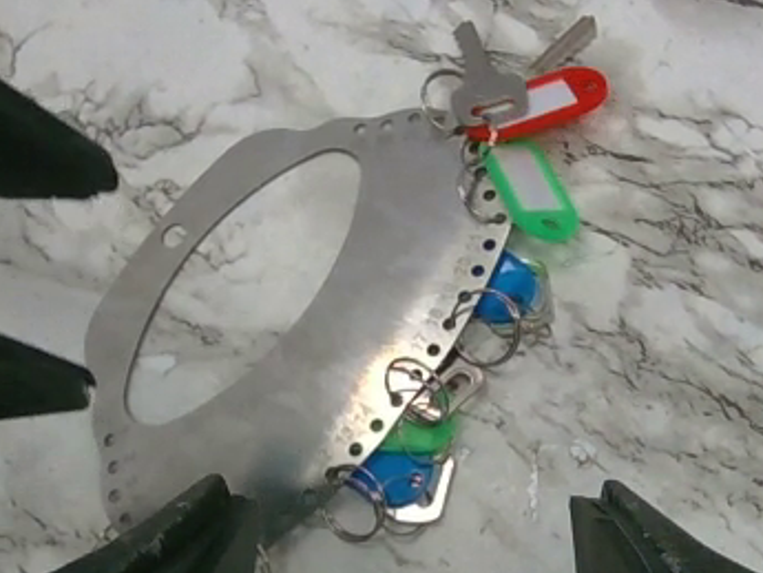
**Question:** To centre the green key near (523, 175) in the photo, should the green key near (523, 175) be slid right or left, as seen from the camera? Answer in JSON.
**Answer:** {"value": "left"}

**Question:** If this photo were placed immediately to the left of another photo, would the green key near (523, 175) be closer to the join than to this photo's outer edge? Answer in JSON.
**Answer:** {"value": "yes"}

